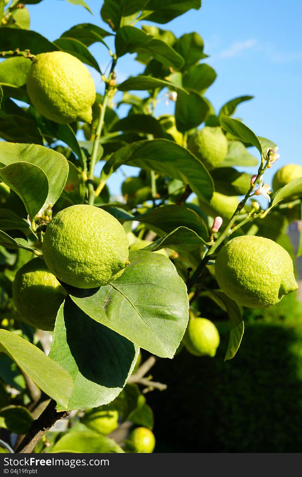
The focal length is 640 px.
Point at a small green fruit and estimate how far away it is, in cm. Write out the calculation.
Pixel: (201, 337)
Edge pixels: (192, 315), (208, 355)
Span in the image = √((208 − 192)² + (355 − 315)²) = 43 px
True span ≈ 5.8 cm
Depth = focal length × true span ÷ span in the image = 640 × 5.8 ÷ 43 = 86.3 cm
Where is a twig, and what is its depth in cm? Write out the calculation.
Pixel: (41, 428)
Edge pixels: (19, 453), (56, 403)
Span in the image = √((56 − 19)² + (453 − 403)²) = 62 px
True span ≈ 5.4 cm
Depth = focal length × true span ÷ span in the image = 640 × 5.4 ÷ 62 = 55.7 cm
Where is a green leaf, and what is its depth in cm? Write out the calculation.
Pixel: (143, 304)
Edge pixels: (71, 296), (186, 326)
Span in the image = √((186 − 71)² + (326 − 296)²) = 119 px
True span ≈ 9.1 cm
Depth = focal length × true span ÷ span in the image = 640 × 9.1 ÷ 119 = 48.9 cm
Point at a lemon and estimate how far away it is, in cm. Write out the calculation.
Pixel: (85, 247)
Edge pixels: (47, 228), (125, 266)
Span in the image = √((125 − 47)² + (266 − 228)²) = 87 px
True span ≈ 6.5 cm
Depth = focal length × true span ÷ span in the image = 640 × 6.5 ÷ 87 = 47.8 cm
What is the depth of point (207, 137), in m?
0.734
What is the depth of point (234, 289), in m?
0.529
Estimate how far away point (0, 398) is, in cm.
83.4
